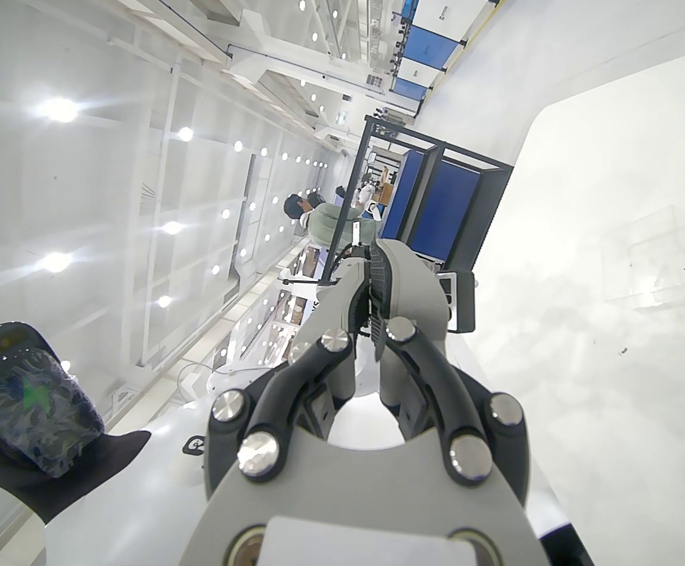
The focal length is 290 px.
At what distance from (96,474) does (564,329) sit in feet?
2.326

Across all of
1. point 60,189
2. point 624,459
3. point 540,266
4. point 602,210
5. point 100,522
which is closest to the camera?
point 624,459

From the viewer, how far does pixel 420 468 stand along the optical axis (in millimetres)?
60

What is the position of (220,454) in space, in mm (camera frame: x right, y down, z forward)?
(-28, 40, 69)

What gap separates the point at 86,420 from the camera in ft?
1.397

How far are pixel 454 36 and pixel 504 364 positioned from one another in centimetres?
563.3

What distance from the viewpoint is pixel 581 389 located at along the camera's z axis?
1.200 ft

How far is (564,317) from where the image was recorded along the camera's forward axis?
426mm

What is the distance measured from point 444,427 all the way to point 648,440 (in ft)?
1.266

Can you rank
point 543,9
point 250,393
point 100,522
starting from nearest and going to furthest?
1. point 250,393
2. point 100,522
3. point 543,9

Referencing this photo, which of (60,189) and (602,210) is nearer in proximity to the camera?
(602,210)

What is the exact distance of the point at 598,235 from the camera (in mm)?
396

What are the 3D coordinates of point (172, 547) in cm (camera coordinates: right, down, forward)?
(-18.6, 28.9, 31.7)

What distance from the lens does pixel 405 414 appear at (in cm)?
9.2

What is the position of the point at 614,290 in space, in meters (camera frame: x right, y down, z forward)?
(0.368, 0.012, 0.350)

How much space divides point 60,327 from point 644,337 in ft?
15.856

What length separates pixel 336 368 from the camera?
8.5cm

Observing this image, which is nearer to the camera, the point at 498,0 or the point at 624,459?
the point at 624,459

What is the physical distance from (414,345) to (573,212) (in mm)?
552

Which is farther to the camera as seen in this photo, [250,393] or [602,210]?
[602,210]

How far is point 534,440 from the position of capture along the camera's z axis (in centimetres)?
42.2

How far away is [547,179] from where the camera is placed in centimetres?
54.5

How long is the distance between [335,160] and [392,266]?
24.078ft
